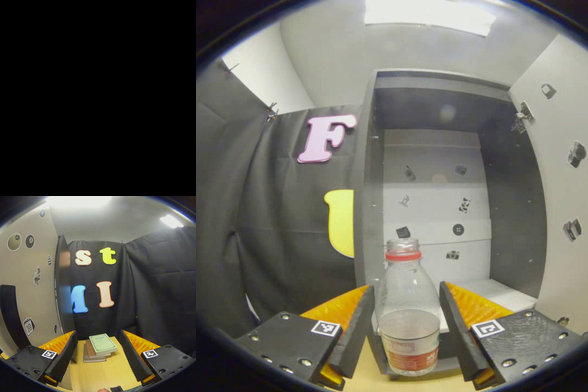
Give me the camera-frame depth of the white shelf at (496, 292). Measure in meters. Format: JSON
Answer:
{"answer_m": 0.367}
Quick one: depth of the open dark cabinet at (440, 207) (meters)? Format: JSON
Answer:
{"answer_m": 0.553}
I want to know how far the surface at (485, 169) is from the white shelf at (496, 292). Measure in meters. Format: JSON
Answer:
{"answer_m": 0.483}
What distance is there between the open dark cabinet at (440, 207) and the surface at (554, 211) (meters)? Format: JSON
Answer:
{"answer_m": 0.357}
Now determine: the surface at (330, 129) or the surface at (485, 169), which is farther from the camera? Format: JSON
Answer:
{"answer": "surface at (330, 129)"}
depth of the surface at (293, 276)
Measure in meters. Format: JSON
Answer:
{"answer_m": 0.618}
